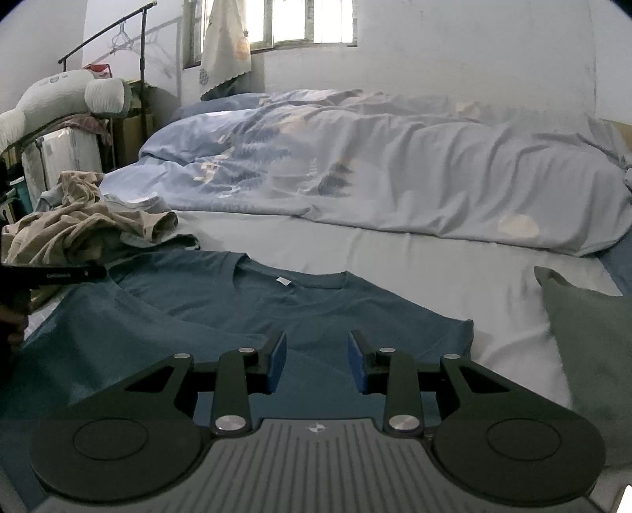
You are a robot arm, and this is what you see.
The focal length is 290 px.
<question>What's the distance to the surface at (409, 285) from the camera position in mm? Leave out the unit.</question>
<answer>386</answer>
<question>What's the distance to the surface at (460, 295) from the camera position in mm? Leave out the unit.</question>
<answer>364</answer>
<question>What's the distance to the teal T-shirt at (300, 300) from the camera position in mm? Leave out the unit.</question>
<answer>344</answer>
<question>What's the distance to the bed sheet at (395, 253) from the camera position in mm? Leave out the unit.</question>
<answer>466</answer>
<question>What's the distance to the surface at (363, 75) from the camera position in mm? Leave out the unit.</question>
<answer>1050</answer>
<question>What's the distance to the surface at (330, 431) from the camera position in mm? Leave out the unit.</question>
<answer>54</answer>
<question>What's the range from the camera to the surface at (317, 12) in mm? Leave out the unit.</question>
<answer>1028</answer>
